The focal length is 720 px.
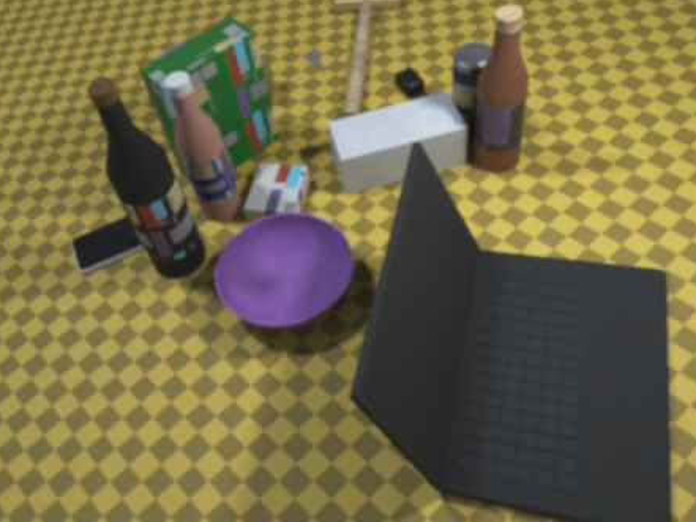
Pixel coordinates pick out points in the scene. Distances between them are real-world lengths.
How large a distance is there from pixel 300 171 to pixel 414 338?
378 millimetres

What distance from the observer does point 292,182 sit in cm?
100.5

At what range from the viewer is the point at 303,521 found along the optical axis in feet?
2.45

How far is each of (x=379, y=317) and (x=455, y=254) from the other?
0.21 m

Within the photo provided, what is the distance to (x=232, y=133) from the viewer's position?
3.372 feet

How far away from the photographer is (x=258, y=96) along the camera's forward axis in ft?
3.35

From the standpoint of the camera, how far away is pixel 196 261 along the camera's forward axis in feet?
3.12

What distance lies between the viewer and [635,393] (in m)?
0.79

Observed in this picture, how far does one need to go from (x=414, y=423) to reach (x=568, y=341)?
230mm

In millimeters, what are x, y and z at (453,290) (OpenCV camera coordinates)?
(118, 34, 830)

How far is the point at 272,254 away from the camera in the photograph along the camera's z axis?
3.128 feet

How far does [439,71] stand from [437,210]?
1.372 feet

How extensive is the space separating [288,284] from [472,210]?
26.5 centimetres

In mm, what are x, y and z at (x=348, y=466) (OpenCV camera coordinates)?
(-1, 221, 778)

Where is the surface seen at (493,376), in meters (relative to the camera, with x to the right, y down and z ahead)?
(0.158, 0.127, 0.815)

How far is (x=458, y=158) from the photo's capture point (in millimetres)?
1018

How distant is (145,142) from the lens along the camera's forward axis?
31.67 inches
